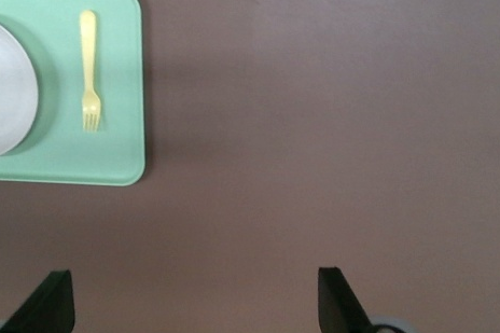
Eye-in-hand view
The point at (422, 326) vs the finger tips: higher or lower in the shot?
lower
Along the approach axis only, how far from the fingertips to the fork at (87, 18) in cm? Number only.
39.1
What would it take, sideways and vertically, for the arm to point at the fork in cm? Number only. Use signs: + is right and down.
(-15.9, -14.9)
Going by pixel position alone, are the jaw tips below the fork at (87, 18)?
yes
